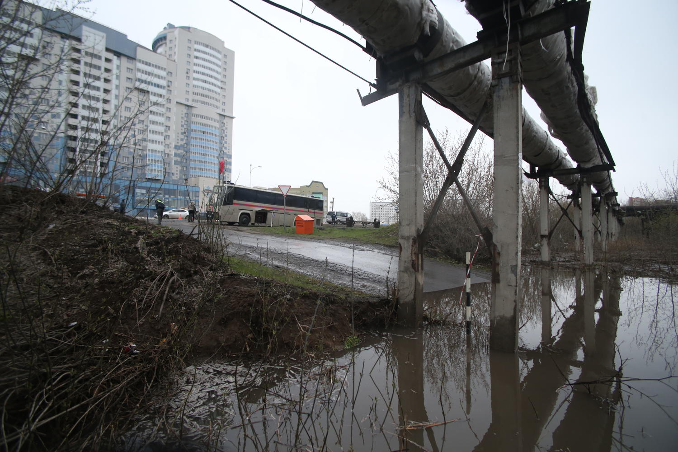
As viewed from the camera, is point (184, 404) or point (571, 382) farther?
point (571, 382)

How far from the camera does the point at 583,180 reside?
40.3ft

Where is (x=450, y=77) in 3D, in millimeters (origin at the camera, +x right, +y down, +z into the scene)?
(1637, -2166, 4785)

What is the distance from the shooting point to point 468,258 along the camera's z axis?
15.2ft

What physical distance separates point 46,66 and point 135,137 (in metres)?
0.75

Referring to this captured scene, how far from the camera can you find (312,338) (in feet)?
12.2

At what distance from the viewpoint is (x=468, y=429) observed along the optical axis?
93.7 inches

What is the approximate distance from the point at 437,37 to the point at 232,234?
9.20m

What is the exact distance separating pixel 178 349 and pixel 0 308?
1.23 meters

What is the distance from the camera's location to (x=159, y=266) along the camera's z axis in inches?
153

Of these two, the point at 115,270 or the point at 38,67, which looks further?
the point at 115,270

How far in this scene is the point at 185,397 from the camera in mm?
2496

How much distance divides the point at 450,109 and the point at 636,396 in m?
4.78

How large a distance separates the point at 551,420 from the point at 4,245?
13.2ft

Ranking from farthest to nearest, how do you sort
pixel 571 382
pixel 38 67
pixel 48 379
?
pixel 571 382 → pixel 38 67 → pixel 48 379

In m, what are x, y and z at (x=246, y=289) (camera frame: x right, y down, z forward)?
(-1.14, 0.78, 4.04)

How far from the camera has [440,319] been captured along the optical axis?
196 inches

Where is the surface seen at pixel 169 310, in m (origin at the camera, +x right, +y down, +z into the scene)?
(-1.72, 0.86, 3.31)

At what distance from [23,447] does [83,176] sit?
2225 mm

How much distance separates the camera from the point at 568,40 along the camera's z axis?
481 centimetres

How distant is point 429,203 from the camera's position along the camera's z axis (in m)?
14.6

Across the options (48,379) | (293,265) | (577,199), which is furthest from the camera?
(577,199)

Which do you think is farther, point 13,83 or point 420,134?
point 420,134
